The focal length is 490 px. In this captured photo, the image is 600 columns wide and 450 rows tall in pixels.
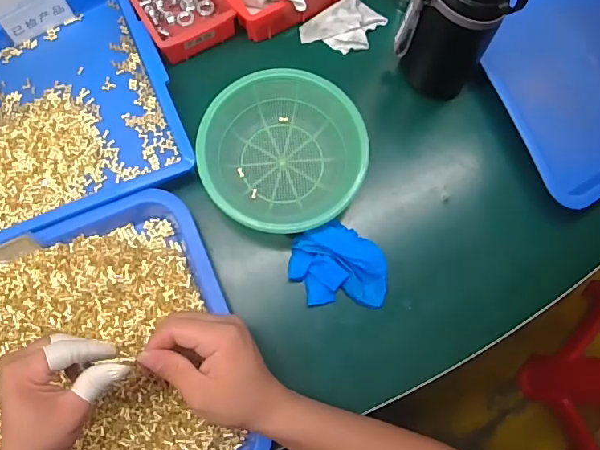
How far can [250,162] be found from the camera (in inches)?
20.26

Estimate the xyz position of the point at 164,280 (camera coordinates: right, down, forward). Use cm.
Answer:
(-13.1, 5.5, 46.8)

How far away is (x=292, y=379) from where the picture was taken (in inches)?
19.05

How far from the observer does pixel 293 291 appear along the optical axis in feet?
1.613

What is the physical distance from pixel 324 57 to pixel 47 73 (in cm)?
33.9

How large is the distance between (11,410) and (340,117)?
0.401 meters

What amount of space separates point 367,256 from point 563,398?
3.234ft

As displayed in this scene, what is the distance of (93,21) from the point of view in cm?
53.8

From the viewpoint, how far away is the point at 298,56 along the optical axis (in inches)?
21.76

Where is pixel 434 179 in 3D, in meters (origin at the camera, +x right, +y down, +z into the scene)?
(0.149, -0.045, 0.525)

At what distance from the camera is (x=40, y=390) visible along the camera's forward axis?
30.7cm

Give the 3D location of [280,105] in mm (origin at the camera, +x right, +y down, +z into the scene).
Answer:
(-20, -128, 525)

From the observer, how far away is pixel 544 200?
20.04 inches

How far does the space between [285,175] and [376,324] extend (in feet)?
0.588

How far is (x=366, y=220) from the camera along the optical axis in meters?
0.515

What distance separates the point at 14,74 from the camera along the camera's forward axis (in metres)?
0.520
